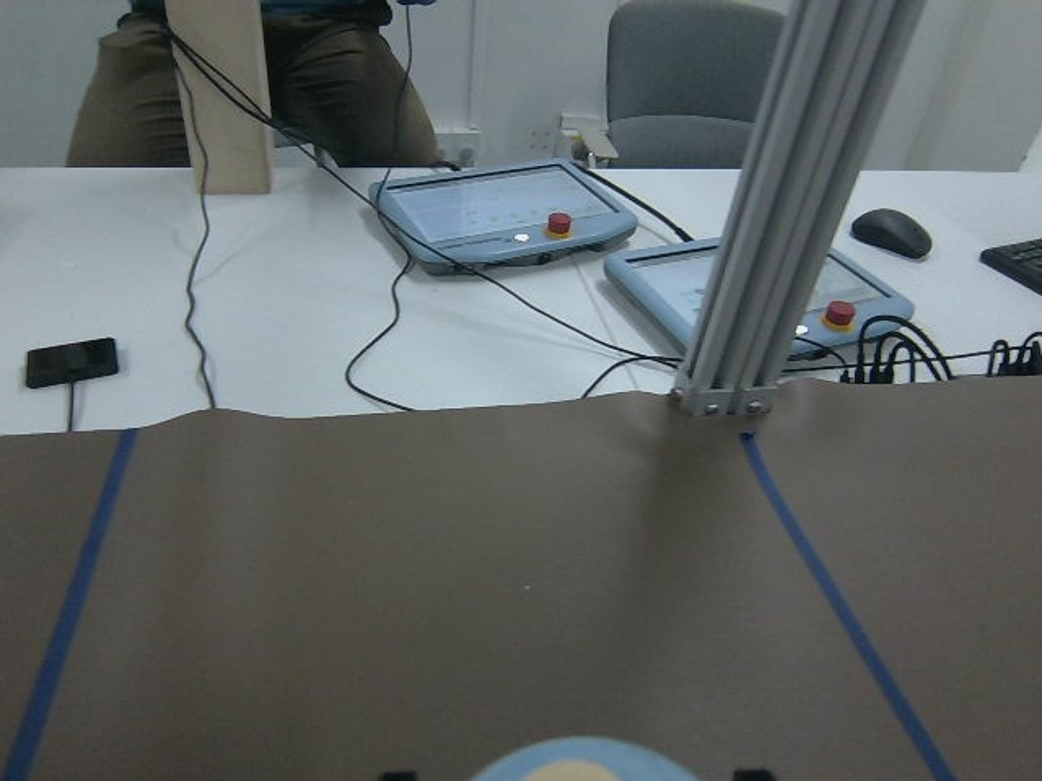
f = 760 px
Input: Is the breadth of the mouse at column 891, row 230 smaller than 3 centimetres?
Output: nope
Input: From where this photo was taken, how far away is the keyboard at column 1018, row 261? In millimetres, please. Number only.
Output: 977
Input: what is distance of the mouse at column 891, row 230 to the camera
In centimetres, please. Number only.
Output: 99.8
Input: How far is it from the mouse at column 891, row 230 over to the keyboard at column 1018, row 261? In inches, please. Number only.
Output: 6.4
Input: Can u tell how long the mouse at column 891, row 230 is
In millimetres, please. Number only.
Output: 101
